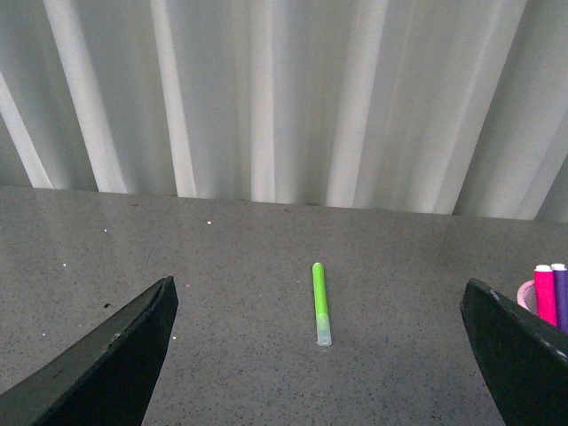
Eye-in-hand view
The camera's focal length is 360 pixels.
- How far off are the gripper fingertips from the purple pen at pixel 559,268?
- 0.365 m.
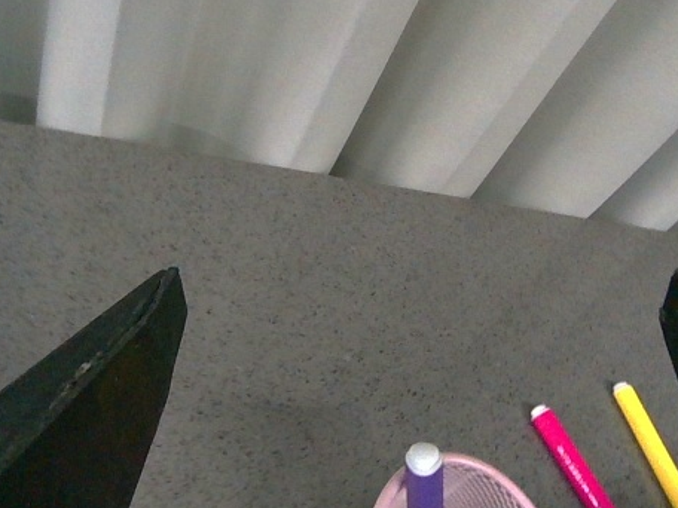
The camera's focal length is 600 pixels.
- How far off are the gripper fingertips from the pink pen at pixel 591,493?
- 0.379 m.
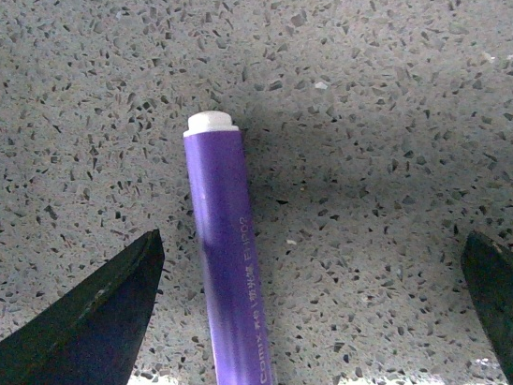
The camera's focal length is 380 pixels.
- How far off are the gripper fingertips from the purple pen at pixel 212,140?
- 0.038 m.
